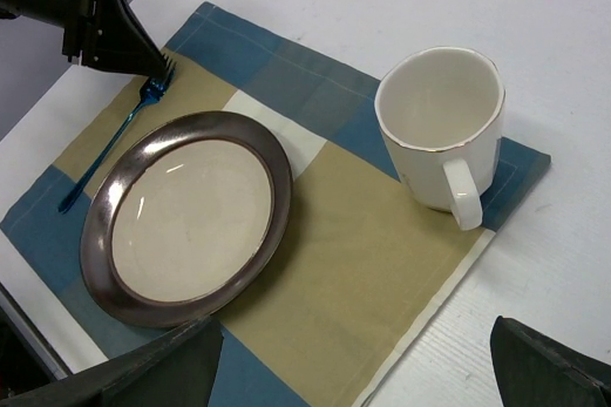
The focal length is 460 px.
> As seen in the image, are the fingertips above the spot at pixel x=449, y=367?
Yes.
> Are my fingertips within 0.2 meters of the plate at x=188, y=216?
No
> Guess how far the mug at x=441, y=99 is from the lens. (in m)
Close to 0.333 meters.
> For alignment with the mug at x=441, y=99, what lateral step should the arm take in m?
Something like 0.063 meters right.
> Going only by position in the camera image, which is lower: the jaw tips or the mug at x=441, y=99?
The jaw tips are lower in the camera image.
